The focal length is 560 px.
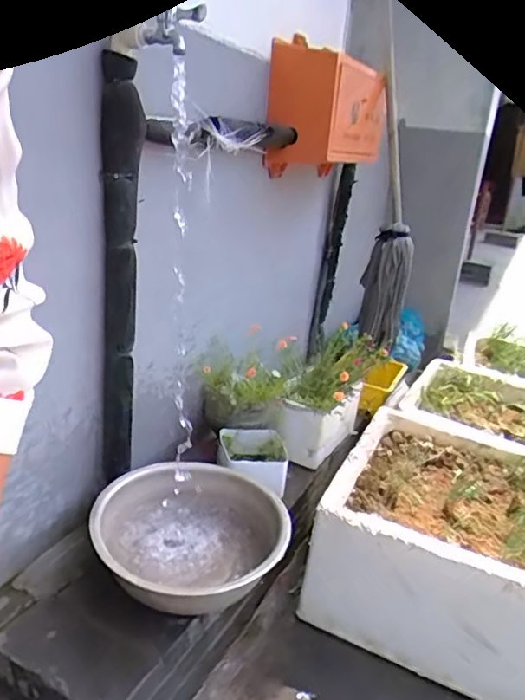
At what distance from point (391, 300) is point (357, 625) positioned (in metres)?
1.02

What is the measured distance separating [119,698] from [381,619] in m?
0.54

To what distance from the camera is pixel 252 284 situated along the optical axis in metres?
1.62

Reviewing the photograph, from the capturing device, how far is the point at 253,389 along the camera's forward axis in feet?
4.46

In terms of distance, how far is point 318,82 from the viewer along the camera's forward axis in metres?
1.45

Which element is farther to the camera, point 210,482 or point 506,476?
point 506,476

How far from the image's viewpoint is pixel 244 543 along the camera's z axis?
1069 mm

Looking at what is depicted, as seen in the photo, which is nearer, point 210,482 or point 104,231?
point 104,231

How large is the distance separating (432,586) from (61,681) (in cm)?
64.2

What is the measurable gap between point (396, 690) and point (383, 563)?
0.25m

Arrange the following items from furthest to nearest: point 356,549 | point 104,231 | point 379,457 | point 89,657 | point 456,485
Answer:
point 379,457
point 456,485
point 356,549
point 104,231
point 89,657

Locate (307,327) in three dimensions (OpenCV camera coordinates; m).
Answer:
(0.170, -0.083, 2.091)

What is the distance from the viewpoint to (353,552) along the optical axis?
3.604 ft

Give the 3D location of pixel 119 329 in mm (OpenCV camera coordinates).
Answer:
(-265, -38, 1031)

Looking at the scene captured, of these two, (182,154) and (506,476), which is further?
(506,476)

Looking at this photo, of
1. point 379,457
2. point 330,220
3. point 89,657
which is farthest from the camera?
point 330,220

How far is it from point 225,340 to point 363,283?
29.23 inches

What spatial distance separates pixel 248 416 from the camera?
1.36 m

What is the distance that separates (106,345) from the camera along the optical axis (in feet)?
3.40

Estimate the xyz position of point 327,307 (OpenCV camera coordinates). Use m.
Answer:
(0.247, -0.162, 2.107)

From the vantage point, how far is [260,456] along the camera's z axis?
132.1 centimetres

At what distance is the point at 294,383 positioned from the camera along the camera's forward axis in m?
1.44

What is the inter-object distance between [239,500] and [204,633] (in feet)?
0.82
